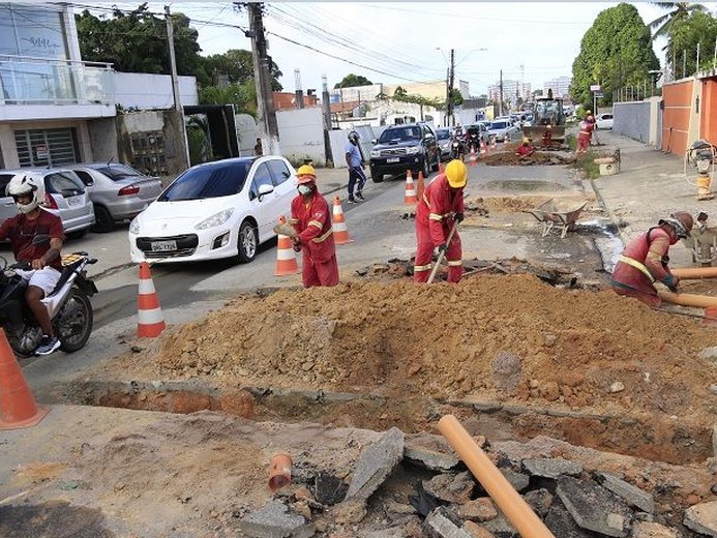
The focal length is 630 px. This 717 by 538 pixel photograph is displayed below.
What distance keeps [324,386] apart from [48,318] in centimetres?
272

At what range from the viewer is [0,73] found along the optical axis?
1696cm

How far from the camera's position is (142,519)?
3.52 metres

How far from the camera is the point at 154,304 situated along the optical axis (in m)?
6.74

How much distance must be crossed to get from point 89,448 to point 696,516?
12.4ft

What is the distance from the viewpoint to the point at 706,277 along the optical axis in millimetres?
7324

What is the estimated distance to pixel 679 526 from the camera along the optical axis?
3.20 m

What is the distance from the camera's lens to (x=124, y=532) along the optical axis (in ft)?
11.3

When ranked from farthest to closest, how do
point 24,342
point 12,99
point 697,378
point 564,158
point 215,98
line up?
point 215,98, point 564,158, point 12,99, point 24,342, point 697,378

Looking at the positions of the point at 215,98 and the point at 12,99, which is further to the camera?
the point at 215,98

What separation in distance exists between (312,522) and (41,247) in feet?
13.7

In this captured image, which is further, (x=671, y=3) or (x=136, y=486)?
(x=671, y=3)

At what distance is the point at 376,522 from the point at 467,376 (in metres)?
1.97

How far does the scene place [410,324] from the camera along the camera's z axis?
18.5 ft

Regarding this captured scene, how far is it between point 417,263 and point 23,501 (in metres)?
4.91

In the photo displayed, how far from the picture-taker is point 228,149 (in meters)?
31.0

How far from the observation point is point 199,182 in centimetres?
1082

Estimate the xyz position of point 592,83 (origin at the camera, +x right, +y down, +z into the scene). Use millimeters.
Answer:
(23624, -18768, 64254)

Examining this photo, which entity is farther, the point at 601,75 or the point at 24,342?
the point at 601,75

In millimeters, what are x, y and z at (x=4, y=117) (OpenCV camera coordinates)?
(-9497, -4069, 16900)

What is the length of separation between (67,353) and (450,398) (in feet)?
13.4

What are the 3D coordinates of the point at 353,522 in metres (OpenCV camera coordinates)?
(-0.03, 1.29, 3.23)

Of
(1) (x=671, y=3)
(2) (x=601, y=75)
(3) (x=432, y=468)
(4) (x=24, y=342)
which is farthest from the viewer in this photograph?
(2) (x=601, y=75)
